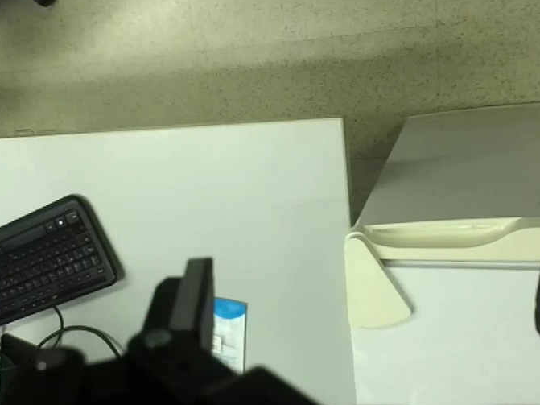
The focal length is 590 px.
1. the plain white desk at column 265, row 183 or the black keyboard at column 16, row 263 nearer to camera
The plain white desk is closer.
